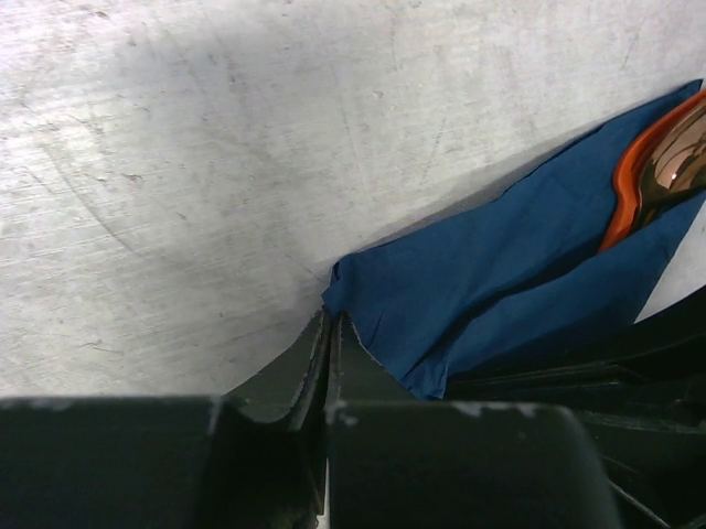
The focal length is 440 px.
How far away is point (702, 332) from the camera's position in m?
0.138

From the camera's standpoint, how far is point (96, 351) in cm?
13.0

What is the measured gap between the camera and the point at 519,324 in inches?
6.73

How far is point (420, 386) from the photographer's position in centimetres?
17.0

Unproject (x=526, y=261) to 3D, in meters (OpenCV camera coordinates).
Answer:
(0.069, -0.003, 0.170)

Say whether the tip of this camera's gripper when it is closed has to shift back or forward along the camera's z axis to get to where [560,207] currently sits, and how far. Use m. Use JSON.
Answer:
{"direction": "forward", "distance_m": 0.020}

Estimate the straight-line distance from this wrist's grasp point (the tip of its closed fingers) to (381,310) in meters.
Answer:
0.018

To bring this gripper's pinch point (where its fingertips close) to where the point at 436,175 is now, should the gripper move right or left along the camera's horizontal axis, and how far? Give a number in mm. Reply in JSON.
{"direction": "right", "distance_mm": 34}

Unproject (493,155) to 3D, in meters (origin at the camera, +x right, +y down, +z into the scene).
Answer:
(0.051, -0.041, 0.154)

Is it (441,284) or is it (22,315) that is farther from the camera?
(441,284)

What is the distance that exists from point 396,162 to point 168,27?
75mm

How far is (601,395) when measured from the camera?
0.141 m

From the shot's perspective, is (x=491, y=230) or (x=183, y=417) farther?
(x=491, y=230)

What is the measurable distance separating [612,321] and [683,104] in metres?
0.087

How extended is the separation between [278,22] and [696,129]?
0.150m

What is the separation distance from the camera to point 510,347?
17.4 cm

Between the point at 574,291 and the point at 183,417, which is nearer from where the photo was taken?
the point at 183,417

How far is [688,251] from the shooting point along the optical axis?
0.208m

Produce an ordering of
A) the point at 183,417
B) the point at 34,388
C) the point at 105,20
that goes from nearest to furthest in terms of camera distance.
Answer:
1. the point at 183,417
2. the point at 105,20
3. the point at 34,388

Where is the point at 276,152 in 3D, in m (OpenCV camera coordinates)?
(-0.022, -0.035, 0.129)

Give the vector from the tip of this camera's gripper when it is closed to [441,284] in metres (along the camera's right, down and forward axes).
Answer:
(0.038, -0.011, 0.010)

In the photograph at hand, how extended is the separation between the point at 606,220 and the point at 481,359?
7.8cm

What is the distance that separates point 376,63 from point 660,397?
134 mm

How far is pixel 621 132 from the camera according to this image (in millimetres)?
168

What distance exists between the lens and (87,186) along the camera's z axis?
11.6 cm

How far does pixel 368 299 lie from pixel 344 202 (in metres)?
0.036

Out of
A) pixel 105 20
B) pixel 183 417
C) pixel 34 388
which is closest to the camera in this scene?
pixel 183 417
